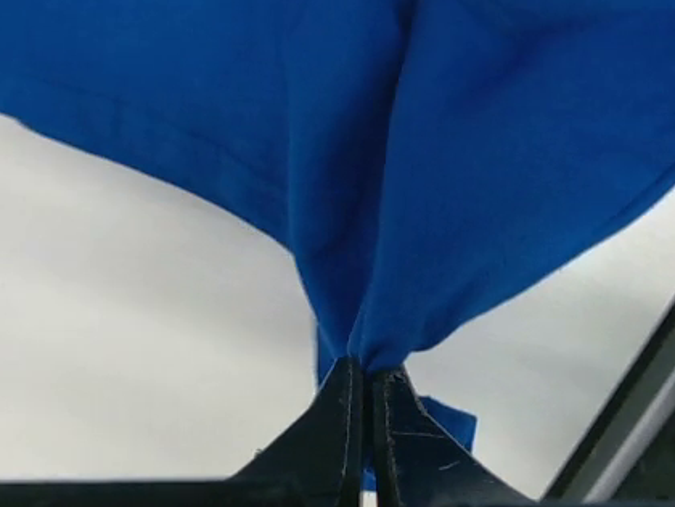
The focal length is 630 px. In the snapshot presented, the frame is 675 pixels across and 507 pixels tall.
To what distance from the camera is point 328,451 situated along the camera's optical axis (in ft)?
0.289

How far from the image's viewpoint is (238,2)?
22.3 cm

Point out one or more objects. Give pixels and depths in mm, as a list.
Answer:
- plain cloth [376, 100]: 226 mm

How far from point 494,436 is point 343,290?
0.111 metres

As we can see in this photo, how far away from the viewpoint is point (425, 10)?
0.696 feet

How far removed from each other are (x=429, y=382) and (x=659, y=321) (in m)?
0.102

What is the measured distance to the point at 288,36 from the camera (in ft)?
0.737

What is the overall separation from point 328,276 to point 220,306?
0.063 meters

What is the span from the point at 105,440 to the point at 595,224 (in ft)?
0.896

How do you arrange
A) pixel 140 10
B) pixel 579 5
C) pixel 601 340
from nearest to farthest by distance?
pixel 579 5 < pixel 140 10 < pixel 601 340

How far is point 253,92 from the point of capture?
0.236m

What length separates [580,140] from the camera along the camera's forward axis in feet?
0.705

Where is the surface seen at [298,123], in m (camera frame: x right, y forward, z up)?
(-0.014, 0.232, 0.047)

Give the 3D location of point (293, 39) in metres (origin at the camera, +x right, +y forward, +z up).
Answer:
(-0.015, 0.224, 0.074)

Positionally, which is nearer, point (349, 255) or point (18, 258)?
point (349, 255)

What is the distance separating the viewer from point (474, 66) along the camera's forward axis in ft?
0.712

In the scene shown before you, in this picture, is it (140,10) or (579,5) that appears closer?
(579,5)

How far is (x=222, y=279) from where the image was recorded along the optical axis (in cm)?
28.0
